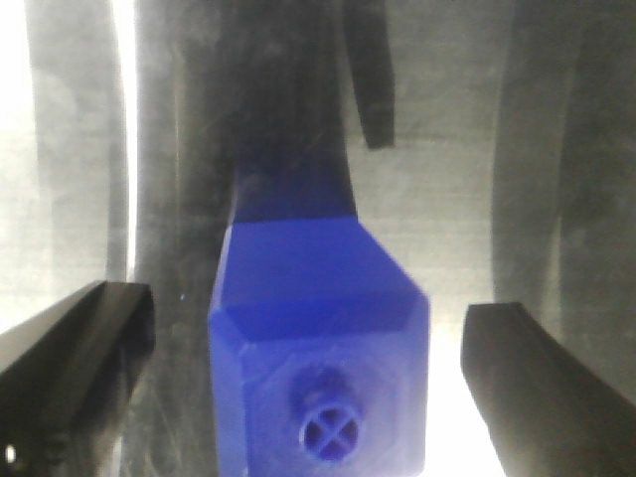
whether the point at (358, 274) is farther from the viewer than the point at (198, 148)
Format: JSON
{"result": false}
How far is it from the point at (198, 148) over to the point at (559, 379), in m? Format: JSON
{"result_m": 0.108}
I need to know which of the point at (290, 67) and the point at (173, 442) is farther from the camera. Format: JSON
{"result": "point at (173, 442)"}
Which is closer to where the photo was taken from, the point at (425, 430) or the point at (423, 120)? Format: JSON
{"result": "point at (425, 430)"}
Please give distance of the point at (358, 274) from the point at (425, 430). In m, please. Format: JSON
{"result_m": 0.036}
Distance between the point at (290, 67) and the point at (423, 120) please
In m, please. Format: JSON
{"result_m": 0.043}
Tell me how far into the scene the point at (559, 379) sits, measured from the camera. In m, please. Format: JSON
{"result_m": 0.083}
